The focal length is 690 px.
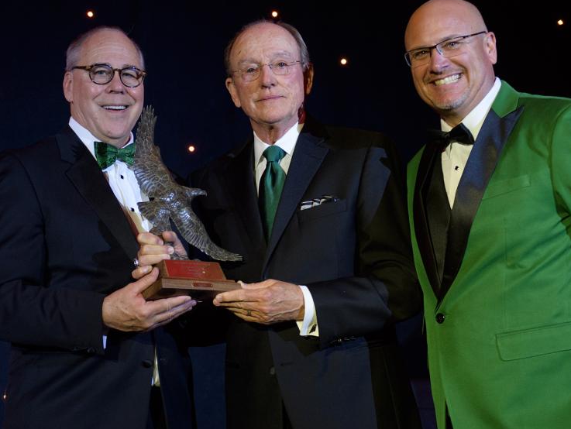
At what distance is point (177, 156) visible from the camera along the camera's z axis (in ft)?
13.4

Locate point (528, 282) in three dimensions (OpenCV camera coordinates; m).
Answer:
(0.65, 0.18, 1.84)

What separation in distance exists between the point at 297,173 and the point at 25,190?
862mm

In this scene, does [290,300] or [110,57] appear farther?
[110,57]

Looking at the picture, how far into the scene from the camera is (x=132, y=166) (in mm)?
2194

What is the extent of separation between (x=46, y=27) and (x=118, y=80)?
1.79 metres

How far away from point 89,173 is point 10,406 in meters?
0.75

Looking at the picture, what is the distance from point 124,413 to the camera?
6.82 feet

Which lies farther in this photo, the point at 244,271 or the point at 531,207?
the point at 244,271

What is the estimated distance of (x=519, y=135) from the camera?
1.97 m

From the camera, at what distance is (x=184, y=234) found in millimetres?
2145

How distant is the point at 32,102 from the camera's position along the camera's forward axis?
3868mm

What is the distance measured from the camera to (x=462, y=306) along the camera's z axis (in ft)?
6.34

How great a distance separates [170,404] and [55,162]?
86cm

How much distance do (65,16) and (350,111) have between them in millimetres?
1780

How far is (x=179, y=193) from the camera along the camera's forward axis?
7.02 feet

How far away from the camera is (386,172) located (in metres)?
2.31

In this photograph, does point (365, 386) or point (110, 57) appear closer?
point (365, 386)

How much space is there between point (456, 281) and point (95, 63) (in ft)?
4.73

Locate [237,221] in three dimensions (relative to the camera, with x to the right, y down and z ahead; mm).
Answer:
(-163, 25, 2361)

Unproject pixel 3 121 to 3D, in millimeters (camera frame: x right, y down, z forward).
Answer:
(-1538, -509, 3805)
